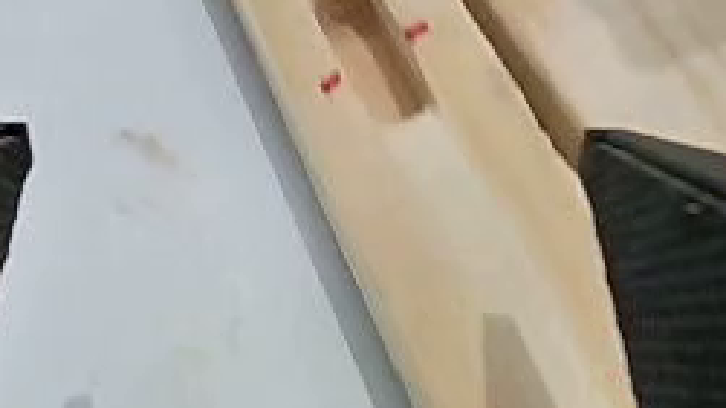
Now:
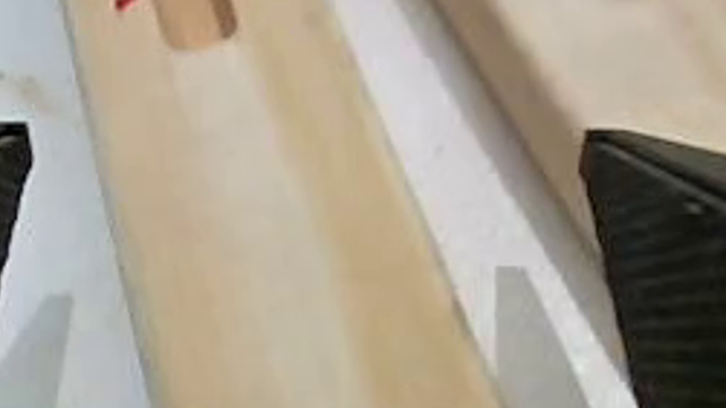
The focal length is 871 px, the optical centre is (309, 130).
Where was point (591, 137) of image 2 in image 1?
on the gripper
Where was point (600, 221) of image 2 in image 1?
on the gripper
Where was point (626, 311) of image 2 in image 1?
on the gripper
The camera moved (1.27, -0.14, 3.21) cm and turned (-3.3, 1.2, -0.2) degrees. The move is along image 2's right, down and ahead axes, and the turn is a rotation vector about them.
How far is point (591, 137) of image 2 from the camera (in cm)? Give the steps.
Match in image 1: it moves with the camera, so can't triangulate
Depth: about 9.7 cm
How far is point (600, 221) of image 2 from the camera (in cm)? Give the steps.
Match in image 1: it moves with the camera, so can't triangulate
Depth: about 9.6 cm
